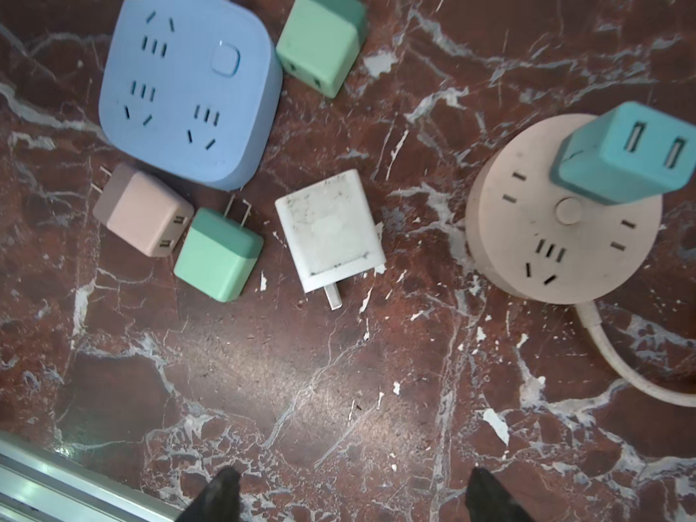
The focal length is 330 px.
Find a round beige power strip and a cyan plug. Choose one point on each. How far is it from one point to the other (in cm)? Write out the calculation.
Round beige power strip: pixel (558, 247), depth ≈ 19.1 cm
Cyan plug: pixel (629, 157), depth ≈ 14.3 cm
Offset across the image ≈ 3.0 cm
Depth offset = 19.1 - 14.3 = 4.8 cm
Distance = √(offset across the image² + depth offset²) = √(3.0² + 4.8²) = 5.7 cm
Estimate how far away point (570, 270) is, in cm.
19.2
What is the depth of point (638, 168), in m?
0.143
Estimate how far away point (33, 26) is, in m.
0.233
